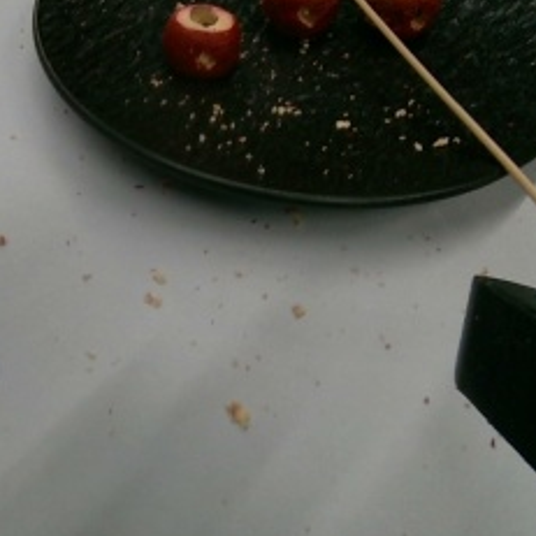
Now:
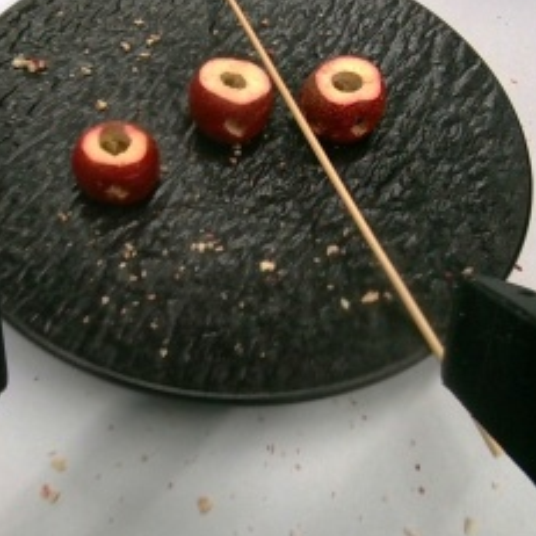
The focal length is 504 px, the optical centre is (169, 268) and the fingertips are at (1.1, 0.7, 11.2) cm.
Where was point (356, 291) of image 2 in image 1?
[426, 139]
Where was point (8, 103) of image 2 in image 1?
out of view
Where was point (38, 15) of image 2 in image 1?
out of view
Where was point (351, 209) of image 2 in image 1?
[423, 77]
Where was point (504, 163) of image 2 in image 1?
out of view
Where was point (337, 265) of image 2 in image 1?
[406, 124]
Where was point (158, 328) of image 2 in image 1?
[252, 159]
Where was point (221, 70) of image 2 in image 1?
out of view
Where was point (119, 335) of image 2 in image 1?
[218, 161]
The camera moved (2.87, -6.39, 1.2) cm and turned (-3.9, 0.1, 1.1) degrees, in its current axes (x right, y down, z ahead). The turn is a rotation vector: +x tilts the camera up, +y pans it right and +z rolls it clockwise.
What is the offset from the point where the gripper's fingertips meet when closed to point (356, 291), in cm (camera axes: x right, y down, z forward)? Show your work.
Same point in image 1: (426, 139)
Lens distortion: small
With the camera's turn undone = (426, 139) rotated by (3.9, -0.1, -1.1) degrees = (427, 97)
Disparity in y = 97 - 291 = -194 px
Pixels from centre = 97 - 268 = -171 px
Depth = (focal length * move down - pixels from centre * move ahead) / disparity = (504 * (-6.39) - (-171) * 1.2) / (-194) = (-3220.56 - (-205.2)) / (-194) = -3015.36 / (-194) = 15.5 cm
Right of the camera = (x - centre x) * depth / focal length = (356 - 169) * 15.5 / 504 = 5.8 cm
Down from the camera = (y - centre y) * depth / focal length = (291 - 268) * 15.5 / 504 = 0.7 cm
Offset = (right, down, depth) - fingertips = (5.8, 0.7, 15.5) - (1.1, 0.7, 11.2) = (4.7, 0.0, 4.3) cm
Is that point where the fingertips would close? no
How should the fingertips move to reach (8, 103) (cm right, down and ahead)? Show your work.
Same point in image 1: out of view, so can't triangulate
Depth: about 19.1 cm
Right of the camera = (x - centre x) * depth / focal length = (8 - 169) * 19.1 / 504 = -6.1 cm
Down from the camera = (y - centre y) * depth / focal length = (103 - 268) * 19.1 / 504 = -6.3 cm
Offset = (right, down, depth) - fingertips = (-6.1, -6.3, 19.1) - (1.1, 0.7, 11.2) = (-7.2, -7.0, 7.9) cm
Is that point where the fingertips would close? no
